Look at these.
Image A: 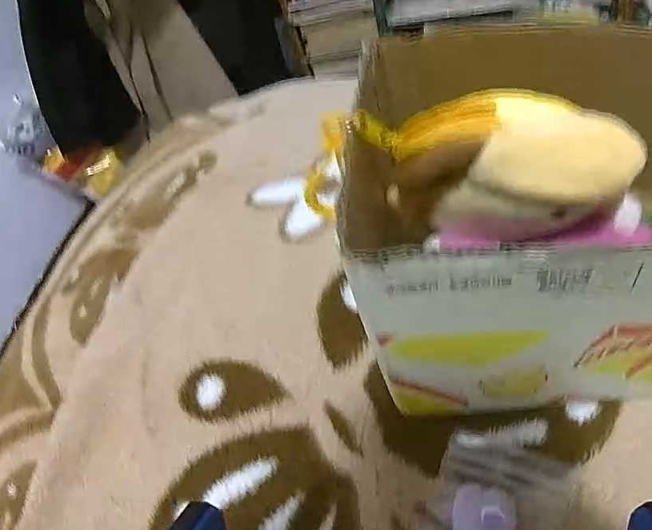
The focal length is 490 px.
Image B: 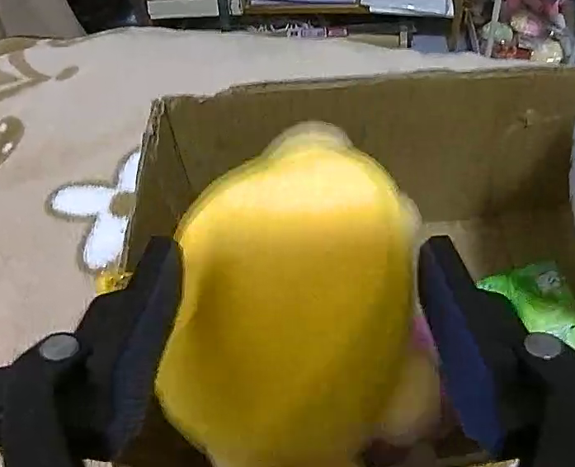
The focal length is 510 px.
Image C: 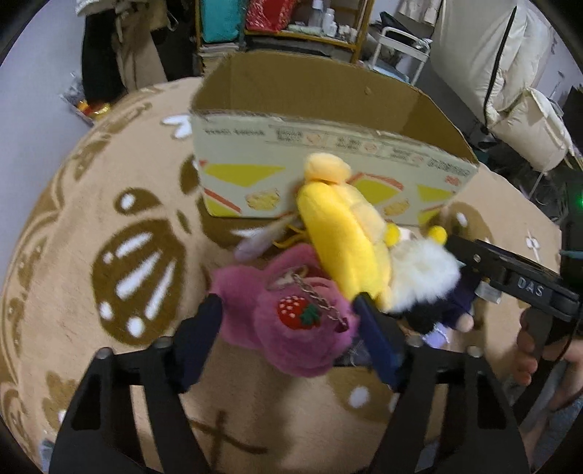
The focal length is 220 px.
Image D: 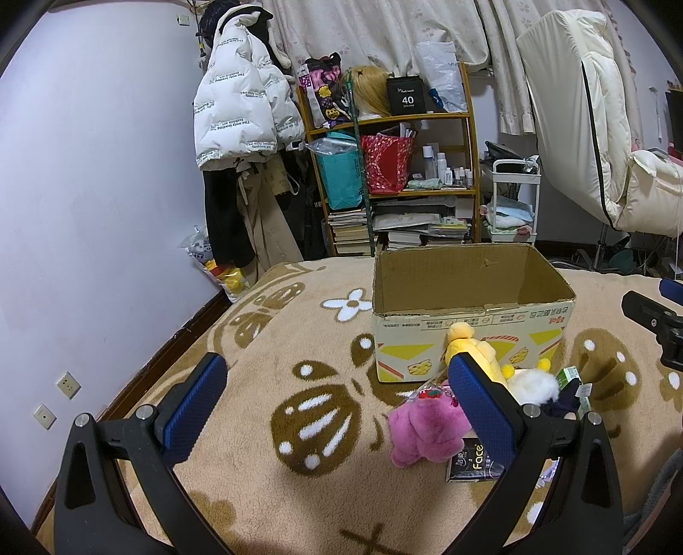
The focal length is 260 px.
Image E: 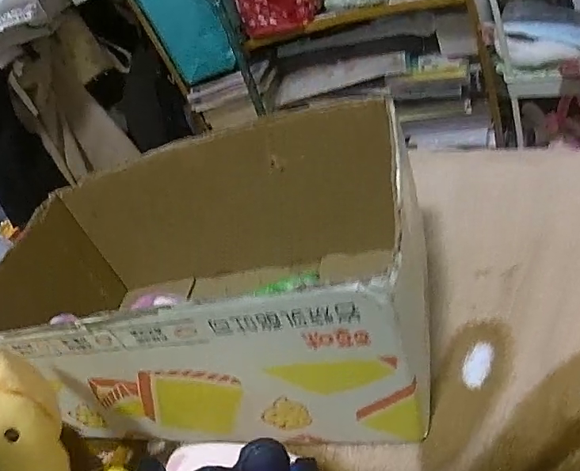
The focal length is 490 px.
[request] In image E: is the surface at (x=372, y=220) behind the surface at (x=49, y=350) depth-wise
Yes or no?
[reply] Yes
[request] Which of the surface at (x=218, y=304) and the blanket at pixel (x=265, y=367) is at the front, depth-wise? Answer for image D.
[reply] The blanket at pixel (x=265, y=367) is nearer.
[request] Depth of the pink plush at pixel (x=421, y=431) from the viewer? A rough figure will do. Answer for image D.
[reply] The pink plush at pixel (x=421, y=431) sits about 17 cm away.
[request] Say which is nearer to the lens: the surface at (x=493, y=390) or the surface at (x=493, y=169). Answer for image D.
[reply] Going with the surface at (x=493, y=390).
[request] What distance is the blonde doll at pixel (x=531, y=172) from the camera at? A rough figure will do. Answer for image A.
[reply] Looks like 15 cm.
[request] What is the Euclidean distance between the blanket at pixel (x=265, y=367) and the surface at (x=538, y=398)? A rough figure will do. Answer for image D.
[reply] Straight line: 35 cm.
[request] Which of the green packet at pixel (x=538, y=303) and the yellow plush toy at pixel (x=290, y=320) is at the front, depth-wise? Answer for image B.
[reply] Going with the yellow plush toy.
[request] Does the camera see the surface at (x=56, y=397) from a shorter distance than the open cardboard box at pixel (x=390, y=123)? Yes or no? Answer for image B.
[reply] Yes
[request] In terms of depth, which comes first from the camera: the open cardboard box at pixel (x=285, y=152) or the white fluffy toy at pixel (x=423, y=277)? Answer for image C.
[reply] Going with the white fluffy toy.
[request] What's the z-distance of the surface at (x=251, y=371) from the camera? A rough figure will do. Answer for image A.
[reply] 25 cm.
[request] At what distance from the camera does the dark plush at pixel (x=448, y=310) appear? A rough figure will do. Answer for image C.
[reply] Depth: 12 cm.
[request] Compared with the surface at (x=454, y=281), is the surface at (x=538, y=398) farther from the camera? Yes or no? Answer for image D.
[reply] No
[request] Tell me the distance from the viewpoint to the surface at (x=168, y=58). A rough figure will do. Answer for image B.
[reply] The depth is 41 cm.
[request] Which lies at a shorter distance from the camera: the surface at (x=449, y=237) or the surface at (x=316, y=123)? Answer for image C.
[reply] Looks like the surface at (x=316, y=123).
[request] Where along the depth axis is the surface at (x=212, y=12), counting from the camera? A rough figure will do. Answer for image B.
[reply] The surface at (x=212, y=12) sits about 96 cm away.
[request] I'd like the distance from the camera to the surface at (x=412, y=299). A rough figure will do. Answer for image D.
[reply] 40 cm, roughly.
